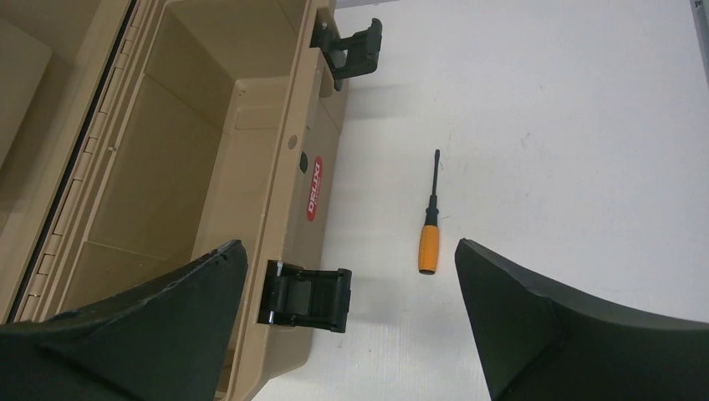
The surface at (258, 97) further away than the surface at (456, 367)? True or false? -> True.
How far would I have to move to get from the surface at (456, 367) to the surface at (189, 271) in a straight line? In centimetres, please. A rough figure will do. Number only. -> 35
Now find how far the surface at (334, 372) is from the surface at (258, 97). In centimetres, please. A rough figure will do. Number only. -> 41
